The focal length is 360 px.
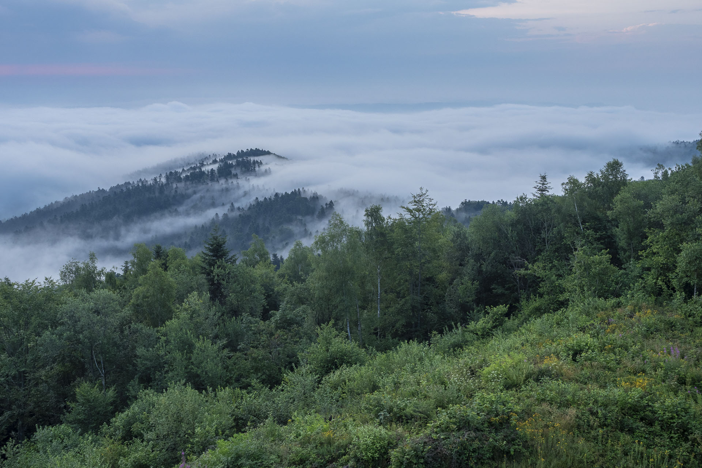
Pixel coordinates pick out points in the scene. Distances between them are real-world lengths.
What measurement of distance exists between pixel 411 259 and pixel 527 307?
10908 mm

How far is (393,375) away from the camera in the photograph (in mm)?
15602

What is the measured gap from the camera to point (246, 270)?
42.0 m

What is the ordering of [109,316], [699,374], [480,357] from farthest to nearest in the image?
[109,316] → [480,357] → [699,374]

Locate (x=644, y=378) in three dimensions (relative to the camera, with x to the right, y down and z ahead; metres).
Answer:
(9.38, 4.62, 11.55)

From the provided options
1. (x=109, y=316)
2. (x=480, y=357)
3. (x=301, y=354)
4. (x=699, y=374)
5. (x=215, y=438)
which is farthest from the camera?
(x=109, y=316)

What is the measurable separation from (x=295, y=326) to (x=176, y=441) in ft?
59.6

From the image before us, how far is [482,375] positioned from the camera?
13.3 metres

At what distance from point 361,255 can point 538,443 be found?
2282 cm

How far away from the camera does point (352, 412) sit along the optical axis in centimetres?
1288

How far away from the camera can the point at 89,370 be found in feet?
98.6

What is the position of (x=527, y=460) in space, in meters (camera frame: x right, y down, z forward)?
(4.21, 5.40, 8.64)

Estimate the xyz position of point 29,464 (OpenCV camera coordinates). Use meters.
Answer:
(-14.36, 10.31, 16.17)

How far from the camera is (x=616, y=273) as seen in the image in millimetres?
25672

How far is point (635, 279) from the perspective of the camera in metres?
25.8

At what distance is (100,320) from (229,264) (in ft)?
47.8

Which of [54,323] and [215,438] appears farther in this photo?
[54,323]

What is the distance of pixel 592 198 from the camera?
1479 inches

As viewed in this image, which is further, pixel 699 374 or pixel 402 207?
pixel 402 207

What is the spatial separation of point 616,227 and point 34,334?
51.8 metres

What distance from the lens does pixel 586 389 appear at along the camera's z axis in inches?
438

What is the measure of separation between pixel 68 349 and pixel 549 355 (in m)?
34.4
